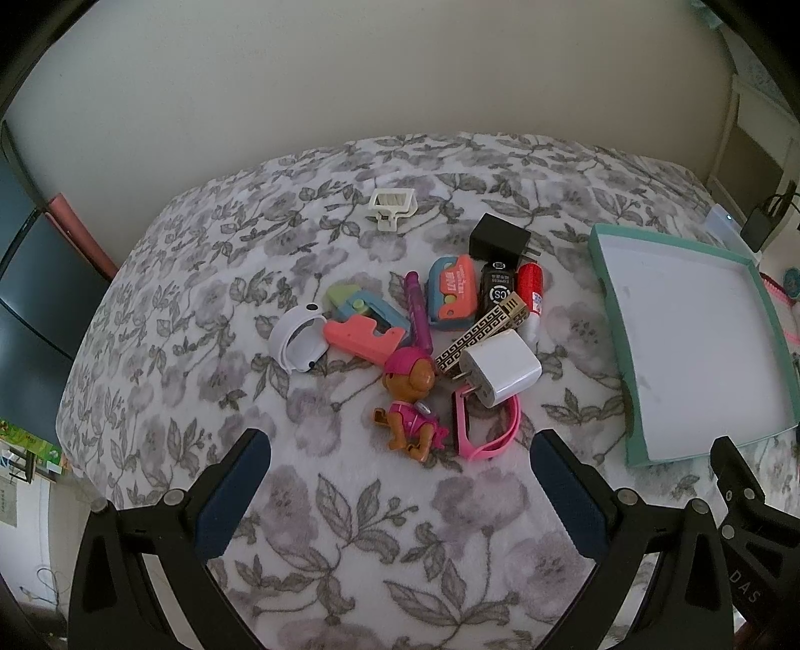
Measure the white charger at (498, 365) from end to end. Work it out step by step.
True span ≈ 4.2 cm
Edge pixels: (484, 339), (515, 394)
Span in pixels = √((515 - 484)² + (394 - 339)²) = 63 px
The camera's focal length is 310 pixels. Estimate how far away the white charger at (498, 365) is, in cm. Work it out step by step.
Distance from the camera = focal length · true span / span in pixels = 310 · 4.2 / 63 = 20.7 cm
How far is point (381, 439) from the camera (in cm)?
22.4
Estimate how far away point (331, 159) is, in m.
0.459
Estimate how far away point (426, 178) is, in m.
0.352
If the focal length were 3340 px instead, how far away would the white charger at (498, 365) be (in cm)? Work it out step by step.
Distance from the camera = focal length · true span / span in pixels = 3340 · 4.2 / 63 = 222.7 cm
